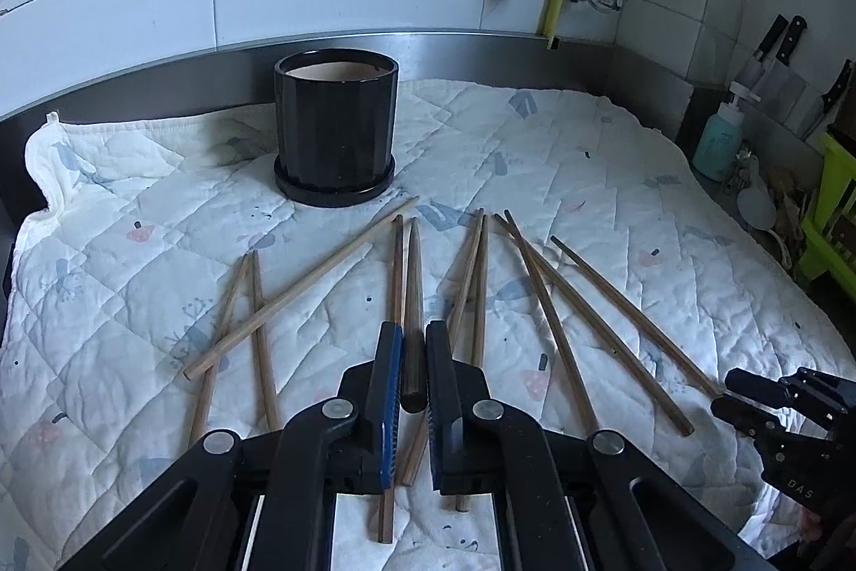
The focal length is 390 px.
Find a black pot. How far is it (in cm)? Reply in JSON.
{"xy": [333, 96], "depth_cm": 27.0}
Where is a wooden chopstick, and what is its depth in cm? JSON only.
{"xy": [598, 323], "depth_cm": 24.7}
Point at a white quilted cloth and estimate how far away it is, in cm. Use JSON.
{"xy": [121, 271], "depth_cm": 23.6}
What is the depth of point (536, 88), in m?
0.546
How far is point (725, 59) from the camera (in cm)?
54.9
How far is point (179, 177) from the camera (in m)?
0.334
